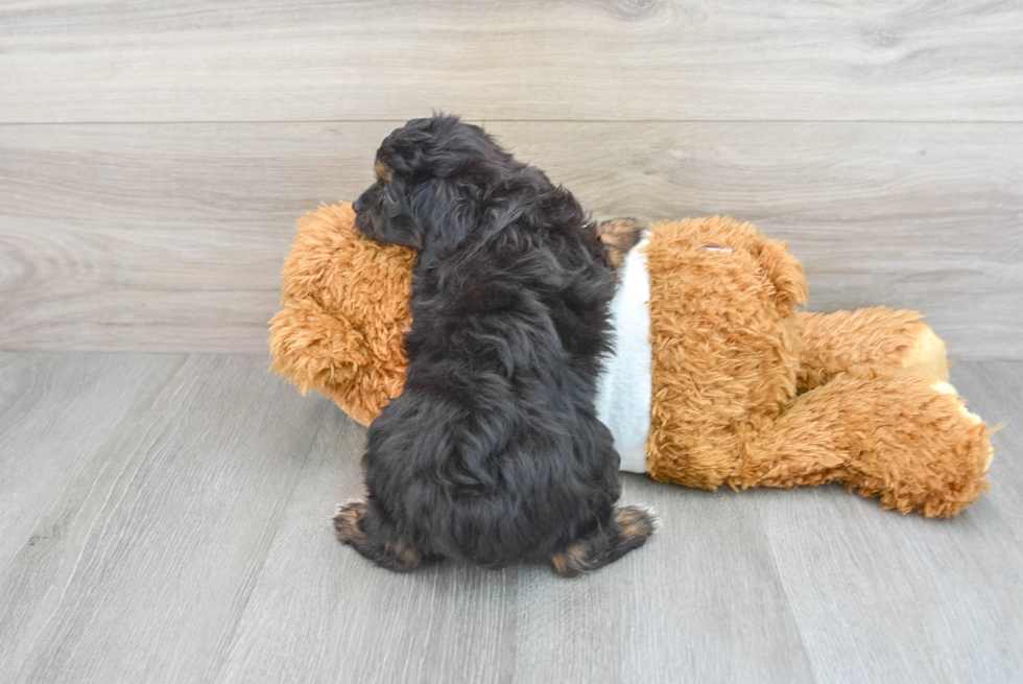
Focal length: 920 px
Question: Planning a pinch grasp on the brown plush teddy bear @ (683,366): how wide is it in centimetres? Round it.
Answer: Looks like 19 centimetres.

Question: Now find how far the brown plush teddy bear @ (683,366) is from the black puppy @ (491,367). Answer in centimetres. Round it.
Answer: roughly 16 centimetres

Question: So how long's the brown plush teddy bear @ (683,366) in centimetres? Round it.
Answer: I make the brown plush teddy bear @ (683,366) about 51 centimetres.

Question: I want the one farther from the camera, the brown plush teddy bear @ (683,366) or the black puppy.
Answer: Farther: the brown plush teddy bear

